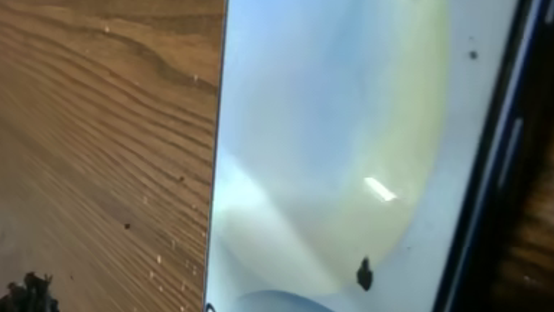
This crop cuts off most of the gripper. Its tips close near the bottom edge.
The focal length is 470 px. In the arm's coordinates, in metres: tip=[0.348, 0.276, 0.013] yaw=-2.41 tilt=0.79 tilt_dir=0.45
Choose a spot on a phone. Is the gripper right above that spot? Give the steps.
Phone: pixel (364, 94)
Where the gripper would land: (288, 279)
Offset right in the picture ≈ 0.016 m
Offset up in the picture ≈ 0.043 m
Picture right, in the arm's axes = (cos(yaw), sin(yaw)) = (cos(-2.41), sin(-2.41)) = (-0.744, -0.668)
Picture up, in the arm's axes = (-sin(yaw), cos(yaw)) = (0.668, -0.744)
Move = offset right × picture right + offset up × picture up = 0.016 × (-0.744, -0.668) + 0.043 × (0.668, -0.744) = (0.017, -0.043) m
Target = tip + move = (0.348, 0.276) + (0.017, -0.043) = (0.365, 0.233) m
Length of the move = √(0.017² + (-0.043)²) = 0.046 m
Lined up (within 0.02 m)? 0.046 ≥ 0.02, so no
